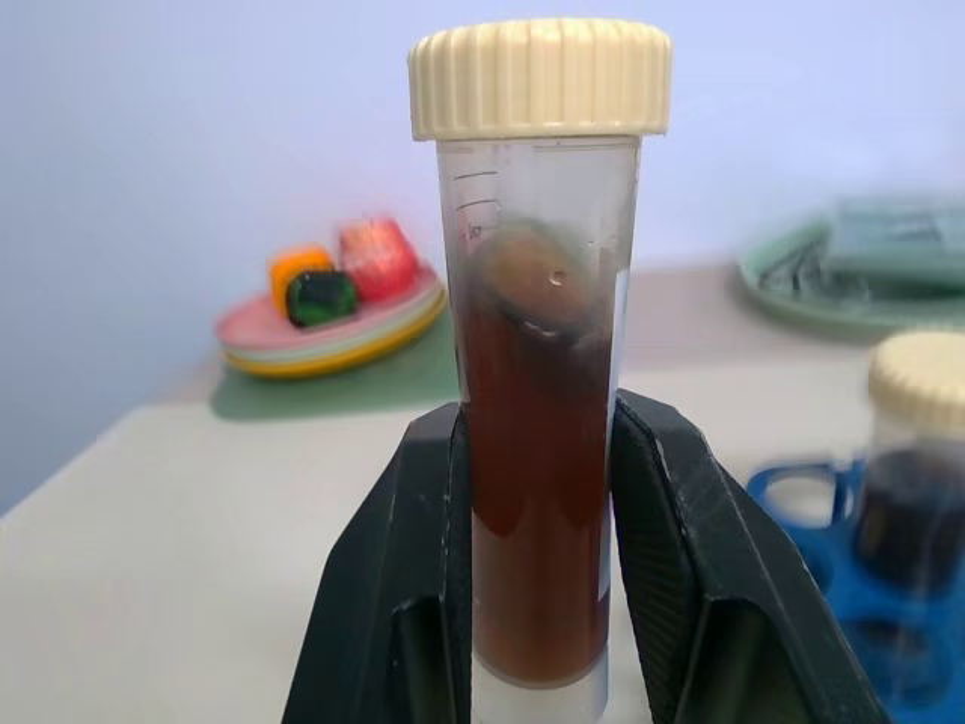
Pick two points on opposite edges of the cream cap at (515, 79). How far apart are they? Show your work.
Real size ≈ 3.2 cm
Opposite edges: (409, 82), (671, 76)
Size in the image = √((671 − 409)² + (82 − 76)²) = 262 px
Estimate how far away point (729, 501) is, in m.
0.067
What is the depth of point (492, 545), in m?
0.093
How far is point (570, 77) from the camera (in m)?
0.066
